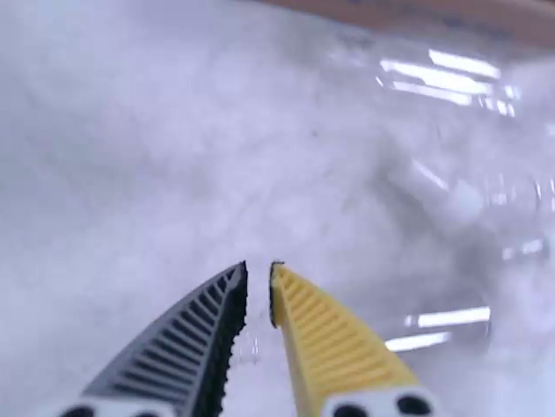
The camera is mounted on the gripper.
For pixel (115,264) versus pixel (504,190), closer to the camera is pixel (115,264).
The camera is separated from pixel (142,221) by 173 mm.
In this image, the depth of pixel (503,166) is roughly 215 mm.
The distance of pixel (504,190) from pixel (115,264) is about 201 mm.
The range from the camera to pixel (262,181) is 184 mm.
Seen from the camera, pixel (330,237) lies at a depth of 195 mm.
